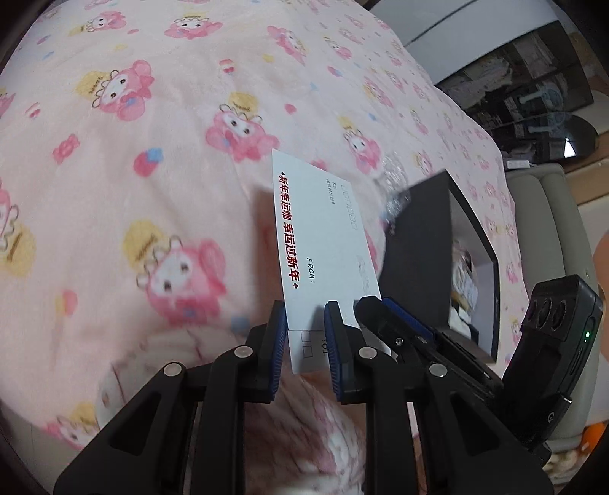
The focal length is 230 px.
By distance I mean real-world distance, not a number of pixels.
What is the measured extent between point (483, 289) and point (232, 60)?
630 millimetres

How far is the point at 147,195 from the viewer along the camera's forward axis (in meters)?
0.163

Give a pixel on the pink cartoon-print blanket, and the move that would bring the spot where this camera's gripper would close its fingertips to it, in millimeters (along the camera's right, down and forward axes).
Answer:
[114, 171], offset (-165, -102, 17)

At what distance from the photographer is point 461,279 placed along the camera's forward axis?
35.1 cm

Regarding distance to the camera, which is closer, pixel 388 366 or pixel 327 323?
pixel 388 366

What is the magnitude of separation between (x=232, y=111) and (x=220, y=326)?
0.732 ft

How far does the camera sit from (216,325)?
0.556 feet

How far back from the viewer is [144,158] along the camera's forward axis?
165 mm

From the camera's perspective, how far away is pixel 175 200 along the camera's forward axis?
177mm

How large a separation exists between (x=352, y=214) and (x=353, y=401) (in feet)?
0.490

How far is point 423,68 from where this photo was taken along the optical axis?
29.60 inches

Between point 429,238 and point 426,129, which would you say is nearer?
point 429,238

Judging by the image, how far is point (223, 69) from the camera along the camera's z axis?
0.718 ft

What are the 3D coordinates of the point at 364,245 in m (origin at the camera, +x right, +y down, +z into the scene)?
(0.050, -0.003, 0.185)

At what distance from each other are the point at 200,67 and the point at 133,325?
0.943 feet

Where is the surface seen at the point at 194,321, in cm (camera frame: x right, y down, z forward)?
(-8.4, 5.6, 16.1)

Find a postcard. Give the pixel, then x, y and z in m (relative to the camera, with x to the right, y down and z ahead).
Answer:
(323,244), at (0.014, -0.003, 0.154)

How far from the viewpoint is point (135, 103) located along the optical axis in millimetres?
158

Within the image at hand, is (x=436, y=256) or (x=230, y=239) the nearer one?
(x=230, y=239)
